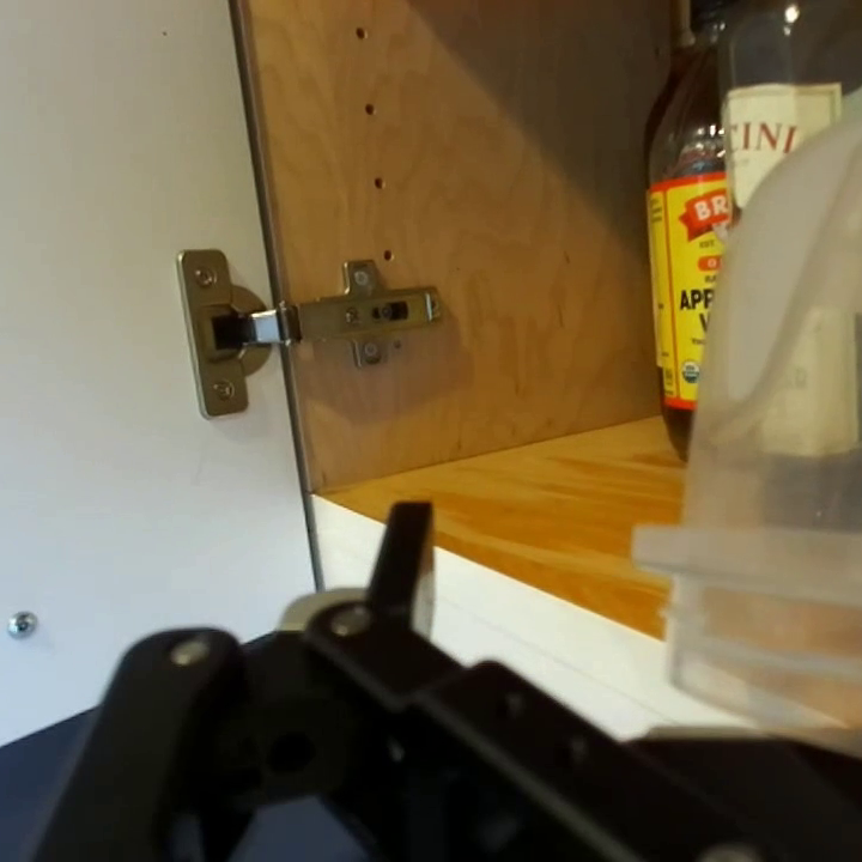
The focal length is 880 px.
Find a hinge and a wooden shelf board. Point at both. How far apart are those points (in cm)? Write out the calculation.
Hinge: at (238, 327), depth ≈ 35.5 cm
Wooden shelf board: at (541, 504), depth ≈ 33.2 cm
Difference in the image plane ≈ 14.0 cm
Depth difference = 35.5 - 33.2 = 2.3 cm
Total distance = sqrt(difference in the image plane^2 + depth difference^2) = sqrt(14.0^2 + 2.3^2) = 14.2 cm
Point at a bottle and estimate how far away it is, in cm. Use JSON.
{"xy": [685, 157], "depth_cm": 33.9}
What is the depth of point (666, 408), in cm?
37.6
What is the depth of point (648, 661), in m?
0.205
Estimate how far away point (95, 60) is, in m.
0.314
